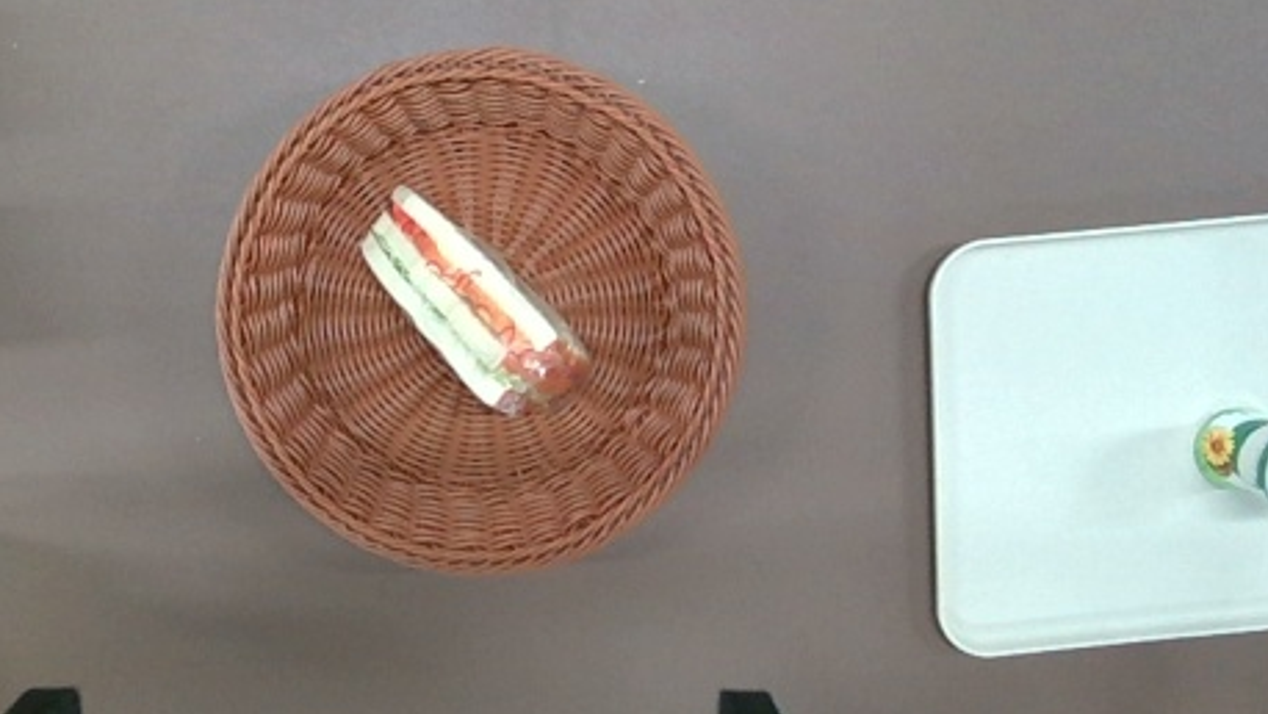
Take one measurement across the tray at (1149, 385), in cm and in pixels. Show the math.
Real span ~ 25.7 cm
Opposite edges: (1135, 228), (1172, 636)
Span in the image = sqrt((1172 - 1135)**2 + (636 - 228)**2) = 410 px
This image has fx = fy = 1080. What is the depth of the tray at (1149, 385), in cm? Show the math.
Depth = focal length * real span / span in the image = 1080 * 25.7 / 410 = 67.7 cm
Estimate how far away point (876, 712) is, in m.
0.679
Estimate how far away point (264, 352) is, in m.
0.583
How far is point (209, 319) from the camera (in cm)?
63.1
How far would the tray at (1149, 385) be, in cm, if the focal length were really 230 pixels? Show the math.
Depth = focal length * real span / span in the image = 230 * 25.7 / 410 = 14.4 cm
